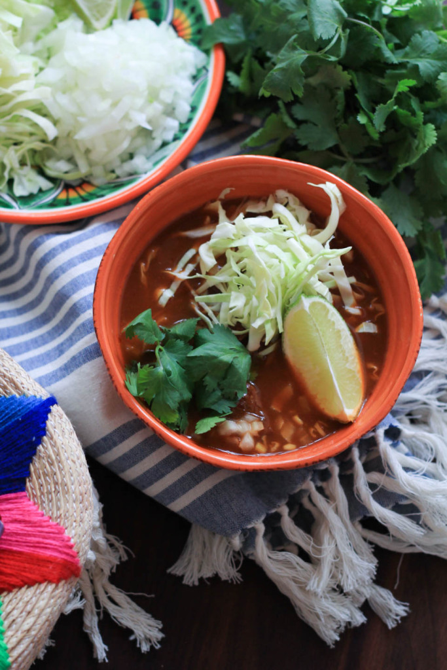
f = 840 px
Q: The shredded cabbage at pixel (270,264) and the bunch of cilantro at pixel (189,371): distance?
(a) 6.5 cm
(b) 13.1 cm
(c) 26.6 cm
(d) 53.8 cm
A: (a)
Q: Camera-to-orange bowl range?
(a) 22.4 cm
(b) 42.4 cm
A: (b)
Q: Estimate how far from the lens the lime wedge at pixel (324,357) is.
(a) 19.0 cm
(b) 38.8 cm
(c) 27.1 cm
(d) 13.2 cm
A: (b)
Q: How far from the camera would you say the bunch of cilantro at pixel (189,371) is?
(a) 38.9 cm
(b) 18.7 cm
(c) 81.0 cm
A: (a)
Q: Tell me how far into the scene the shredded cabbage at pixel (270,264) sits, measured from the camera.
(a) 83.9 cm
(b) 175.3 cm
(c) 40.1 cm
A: (c)
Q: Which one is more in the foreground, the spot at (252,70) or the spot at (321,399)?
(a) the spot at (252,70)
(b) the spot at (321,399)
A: (b)
